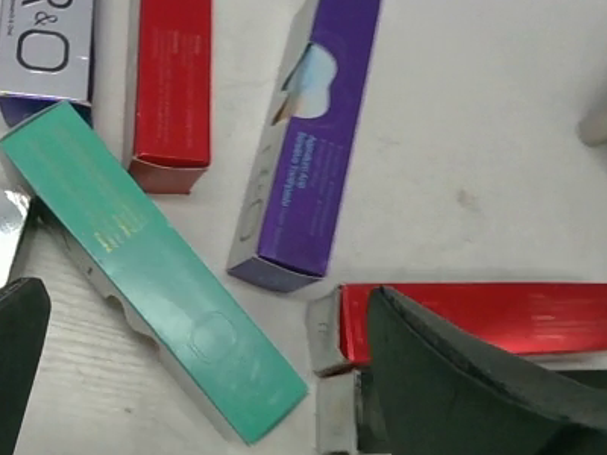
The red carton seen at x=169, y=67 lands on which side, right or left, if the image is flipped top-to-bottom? left
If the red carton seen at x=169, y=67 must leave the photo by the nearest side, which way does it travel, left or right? left
